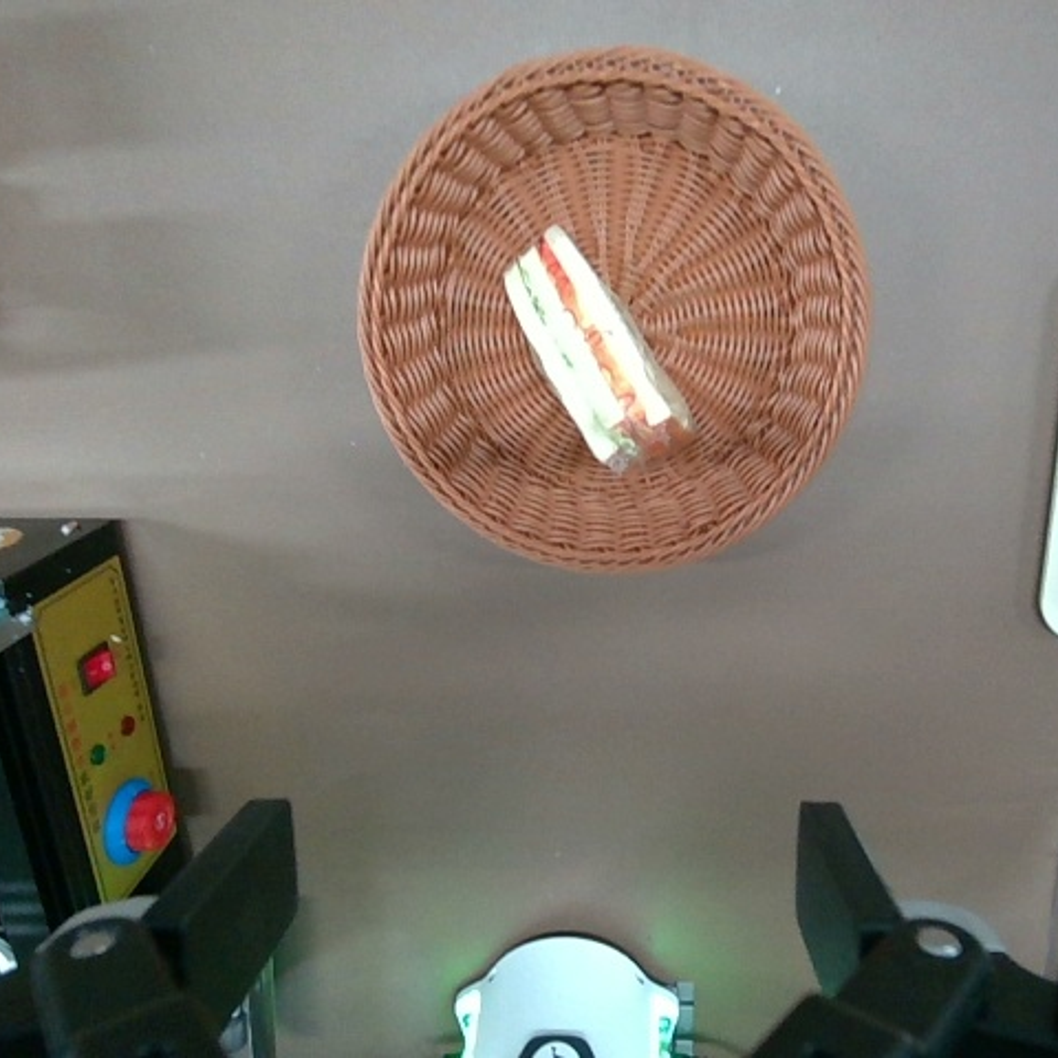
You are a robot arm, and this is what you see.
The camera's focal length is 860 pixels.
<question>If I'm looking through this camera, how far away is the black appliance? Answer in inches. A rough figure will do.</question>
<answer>22</answer>
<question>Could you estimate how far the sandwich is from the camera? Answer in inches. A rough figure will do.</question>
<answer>18</answer>
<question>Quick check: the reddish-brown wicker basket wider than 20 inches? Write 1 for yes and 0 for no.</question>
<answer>0</answer>
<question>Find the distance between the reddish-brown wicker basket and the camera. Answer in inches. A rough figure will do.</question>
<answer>21</answer>
